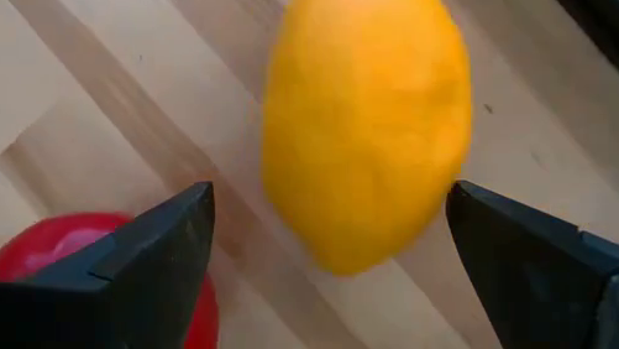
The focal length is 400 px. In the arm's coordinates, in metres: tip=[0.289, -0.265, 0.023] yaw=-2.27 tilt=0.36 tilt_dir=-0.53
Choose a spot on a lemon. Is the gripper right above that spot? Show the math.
Lemon: at (365, 113)
Spot straight below the gripper: (339, 198)
Error right in the image: about 0.006 m
Error up in the image: about 0.023 m
Image right, in the arm's axes = (cos(yaw), sin(yaw)) = (cos(-2.27), sin(-2.27)) = (-0.644, -0.765)
Image up, in the arm's axes = (-sin(yaw), cos(yaw)) = (0.765, -0.644)
Move = error right * image right + error up * image up = 0.006 * (-0.644, -0.765) + 0.023 * (0.765, -0.644) = (0.014, -0.019) m
Goal = tip + move = (0.289, -0.265) + (0.014, -0.019) = (0.303, -0.284) m
Length of the move = sqrt(0.014^2 + (-0.019)^2) = 0.024 m
Lined up (within 0.02 m)? 0.024 >= 0.02, so no
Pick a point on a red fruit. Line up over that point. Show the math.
Red fruit: at (31, 245)
Spot straight below the gripper: (339, 198)
Error right in the image: about -0.080 m
Error up in the image: about -0.012 m
Image right, in the arm's axes = (cos(yaw), sin(yaw)) = (cos(-2.27), sin(-2.27)) = (-0.644, -0.765)
Image up, in the arm's axes = (-sin(yaw), cos(yaw)) = (0.765, -0.644)
Move = error right * image right + error up * image up = -0.080 * (-0.644, -0.765) + (-0.012) * (0.765, -0.644) = (0.042, 0.069) m
Goal = tip + move = (0.289, -0.265) + (0.042, 0.069) = (0.331, -0.196) m
Length of the move = sqrt(0.042^2 + 0.069^2) = 0.081 m
Lined up to begin with (within 0.02 m)? 0.081 >= 0.02, so no
